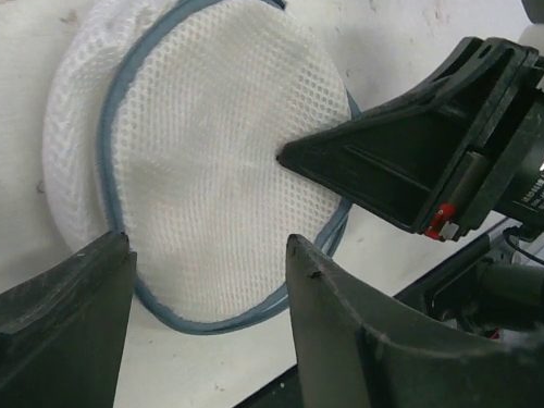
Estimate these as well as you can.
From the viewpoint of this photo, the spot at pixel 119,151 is 17 centimetres away.
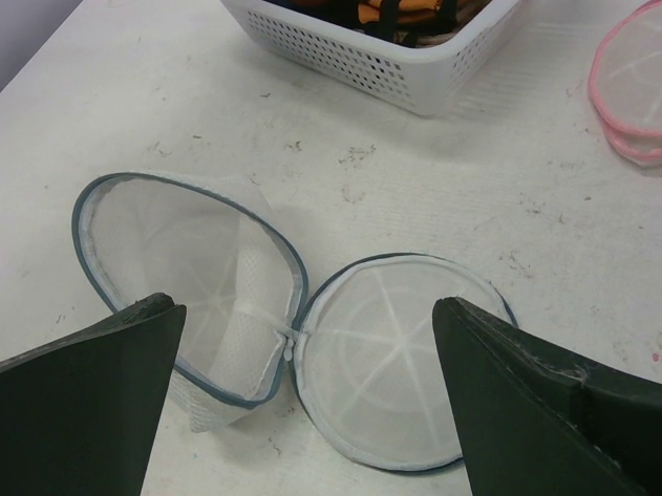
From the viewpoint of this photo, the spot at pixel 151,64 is 61 centimetres away.
